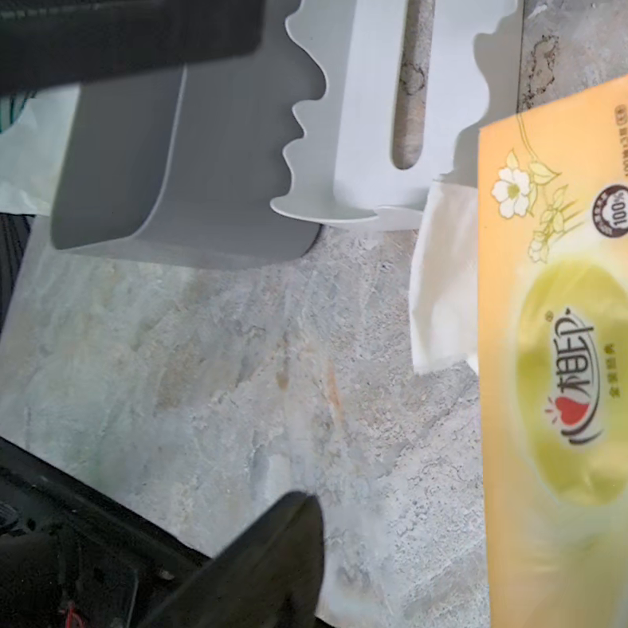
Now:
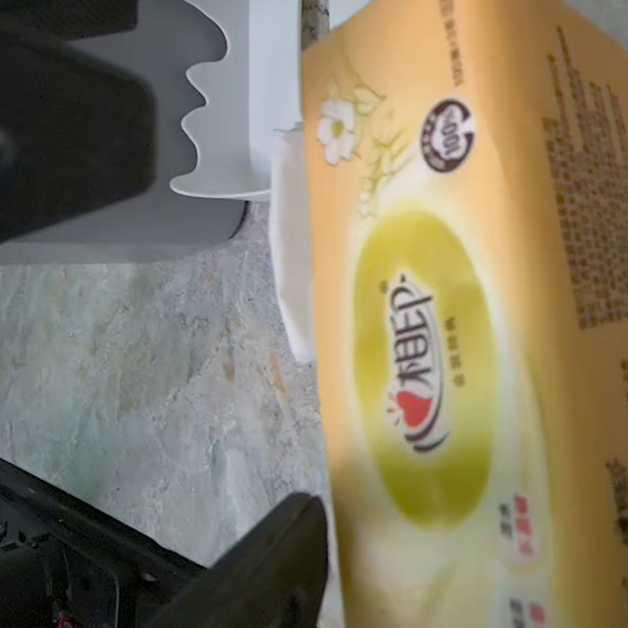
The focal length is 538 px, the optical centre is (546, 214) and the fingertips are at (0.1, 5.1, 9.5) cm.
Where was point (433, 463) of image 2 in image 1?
[586, 453]
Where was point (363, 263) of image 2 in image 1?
[531, 296]
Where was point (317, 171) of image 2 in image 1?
[491, 221]
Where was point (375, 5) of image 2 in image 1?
[558, 106]
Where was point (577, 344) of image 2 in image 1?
out of view
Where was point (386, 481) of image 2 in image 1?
[541, 465]
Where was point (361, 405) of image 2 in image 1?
[521, 405]
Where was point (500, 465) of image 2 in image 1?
out of view
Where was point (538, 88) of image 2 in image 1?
out of view
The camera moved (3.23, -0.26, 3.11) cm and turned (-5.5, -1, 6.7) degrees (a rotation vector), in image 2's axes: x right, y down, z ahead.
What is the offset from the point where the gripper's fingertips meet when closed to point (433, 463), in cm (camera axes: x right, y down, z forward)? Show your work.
Match in image 1: (586, 453)
Lens distortion: small
Without the rotation = (586, 453) rotated by (5.5, 1, -6.7) degrees = (618, 387)
Disparity in x = 618 - 433 = 185 px
Pixels from centre = 618 - 546 = 72 px
Depth = (focal length * move right - pixels from centre * move ahead) / disparity = (538 * 3.23 - 72 * 3.11) / 185 = (1737.74 - 223.92) / 185 = 1513.82 / 185 = 8.2 cm
Right of the camera ~ -1.7 cm
Down from the camera ~ 3.6 cm
Offset = (right, down, depth) - fingertips = (-1.7, 3.6, 8.2) - (0.1, 5.1, 9.5) = (-1.8, -1.5, -1.3) cm
Between the fingers? no
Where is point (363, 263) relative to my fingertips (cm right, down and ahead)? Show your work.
Match in image 1: (531, 296)
Lens distortion: small
Without the rotation = (531, 296) rotated by (5.5, 1, -6.7) degrees = (547, 244)
Disparity in x = 547 - 363 = 184 px
Pixels from centre = 547 - 546 = 1 px
Depth = (focal length * move right - pixels from centre * move ahead) / disparity = (538 * 3.23 - 1 * 3.11) / 184 = (1737.74 - 3.11) / 184 = 1734.63 / 184 = 9.4 cm
Right of the camera = (x - centre x) * depth / focal length = (363 - 546) * 9.4 / 538 = -3.2 cm
Down from the camera = (y - centre y) * depth / focal length = (263 - 214) * 9.4 / 538 = 0.9 cm
Offset = (right, down, depth) - fingertips = (-3.2, 0.9, 9.4) - (0.1, 5.1, 9.5) = (-3.3, -4.2, -0.1) cm
Between the fingers? no
